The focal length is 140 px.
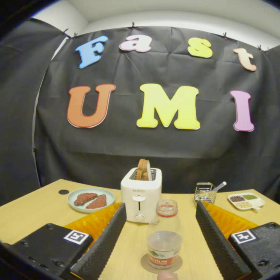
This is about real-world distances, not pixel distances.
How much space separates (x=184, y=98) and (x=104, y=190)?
693mm

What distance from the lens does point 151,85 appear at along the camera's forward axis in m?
0.792

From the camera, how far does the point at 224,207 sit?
439 mm

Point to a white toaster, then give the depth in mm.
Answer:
(141, 195), 369 mm

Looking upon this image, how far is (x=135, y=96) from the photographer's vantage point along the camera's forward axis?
0.799 m

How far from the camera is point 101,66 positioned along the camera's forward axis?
856 mm

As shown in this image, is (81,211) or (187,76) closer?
(81,211)

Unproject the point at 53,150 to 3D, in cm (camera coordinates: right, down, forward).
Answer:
(-61.7, 6.9, 86.1)

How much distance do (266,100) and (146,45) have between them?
98.3cm

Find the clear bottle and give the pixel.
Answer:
(164, 235)

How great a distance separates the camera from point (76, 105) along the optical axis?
85.1 centimetres

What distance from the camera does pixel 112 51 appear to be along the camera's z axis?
0.856 meters

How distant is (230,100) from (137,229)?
901 millimetres

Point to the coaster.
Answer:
[147,264]

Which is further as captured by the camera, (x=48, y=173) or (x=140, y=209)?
(x=48, y=173)

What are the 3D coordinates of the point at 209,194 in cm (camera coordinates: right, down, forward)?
(25.5, 23.7, 45.2)

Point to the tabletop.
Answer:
[23,214]

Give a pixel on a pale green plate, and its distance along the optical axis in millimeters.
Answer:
(90,200), 520 millimeters

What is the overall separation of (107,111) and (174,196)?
0.641 metres

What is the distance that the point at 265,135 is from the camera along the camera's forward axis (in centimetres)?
65.9

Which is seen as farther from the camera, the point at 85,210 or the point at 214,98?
the point at 214,98

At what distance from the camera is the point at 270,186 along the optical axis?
25.18 inches
